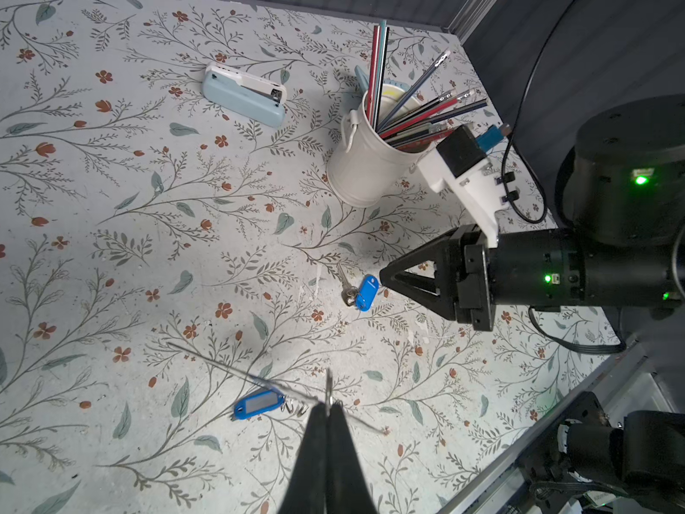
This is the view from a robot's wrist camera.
**How far does the surface at (459, 47) lie from the point of view of this shot, in cm?**
It's 68.4 cm away.

**Compute the depth of the surface at (404, 447) in camera coordinates. [cm]**
Depth: 33.4 cm.

**Depth to the surface at (37, 167), please. [cm]**
That's 26.4 cm.

**Which is at a greater distance from the camera, the surface at (515, 99) or the surface at (211, 493)?**
The more distant is the surface at (515, 99).

